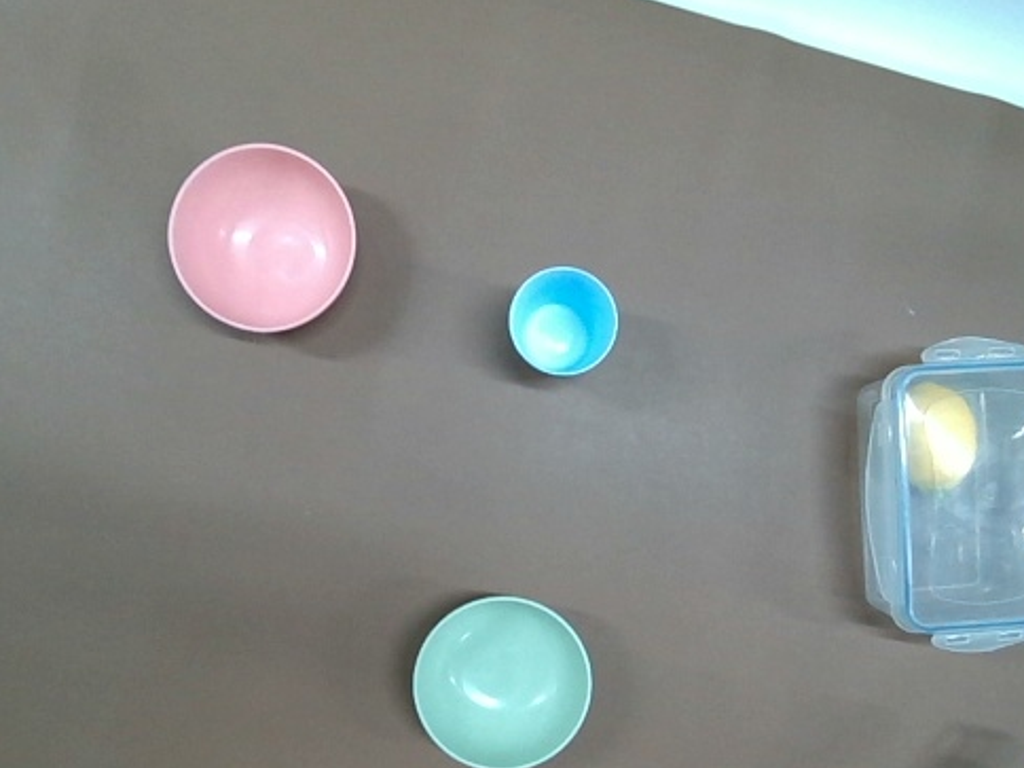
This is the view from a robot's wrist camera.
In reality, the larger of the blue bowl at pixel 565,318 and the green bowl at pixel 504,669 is the green bowl.
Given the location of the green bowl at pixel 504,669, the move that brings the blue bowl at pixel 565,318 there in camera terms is 4.9 centimeters to the left, 28.1 centimeters down and 2.5 centimeters forward.
